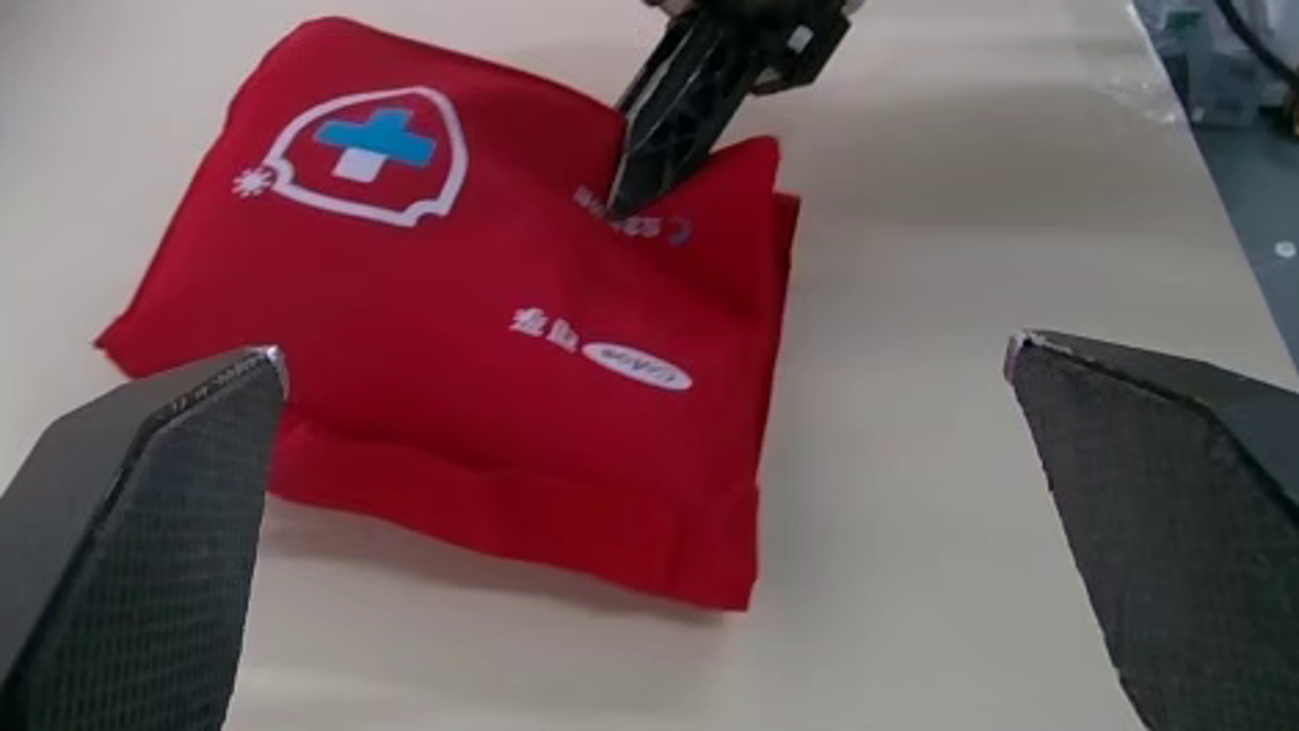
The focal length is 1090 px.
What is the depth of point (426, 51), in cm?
35.6
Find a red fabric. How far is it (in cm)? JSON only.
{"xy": [445, 420], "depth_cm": 28.5}
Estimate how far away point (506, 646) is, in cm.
27.1
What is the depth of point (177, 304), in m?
0.301
